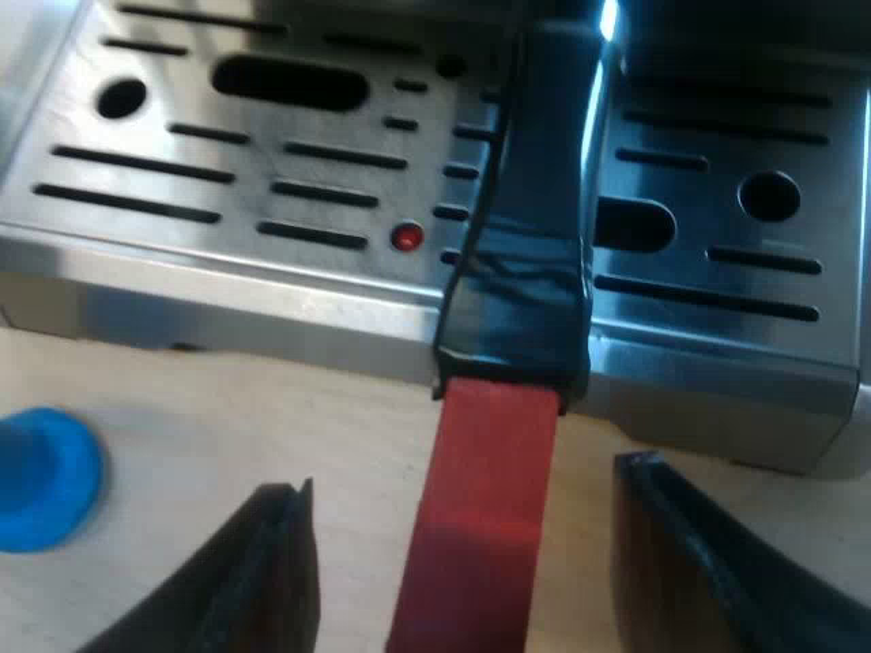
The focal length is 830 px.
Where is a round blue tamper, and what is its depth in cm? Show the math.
Position in the image: (49, 452)
Edges: (51, 410), (51, 546)
Span in pixels = 546 − 410 = 136 px
Real span ≈ 4.7 cm
Distance from the camera = focal length × real span / span in pixels = 830 × 4.7 / 136 = 28.7 cm
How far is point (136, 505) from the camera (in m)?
0.296
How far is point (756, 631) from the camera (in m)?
0.073
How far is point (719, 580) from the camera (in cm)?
8.5
